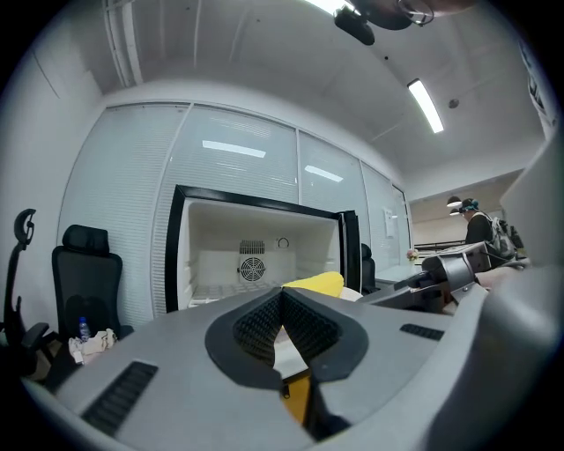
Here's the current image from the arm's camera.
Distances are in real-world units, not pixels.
1. Distance from point (225,316) to point (388,213)? Reply in plain English.
The 3D distance between point (388,213) and point (225,316) comes to 2509 mm.
2. What depth would a depth sensor at the camera report for point (336,224)? Reply in plain English.
In camera coordinates, point (336,224) has a depth of 355 mm.
3. Straight-line distance, point (316,156) to point (336,224)? Reply in plain English.
The actual distance between point (316,156) and point (336,224) is close to 1212 mm.
4. What's the distance to point (338,201) from the camera position? Reply in plain English.
In this image, the depth of point (338,201) is roughly 1320 mm.
5. What's the range from the camera to point (242,271)? Reply in plain English.
The distance between the lens and point (242,271) is 396 mm.
6. How far is point (251,213) from me, looking through this camera? Reply in plain English.
The camera sees point (251,213) at a depth of 266 mm.
7. Report the depth value at point (388,213). Reply in plain English.
From the look of it, point (388,213) is 1830 mm from the camera.
8. What distance separates point (225,316) from the camera? Reply in plain English.
In this image, the depth of point (225,316) is roughly 61 mm.
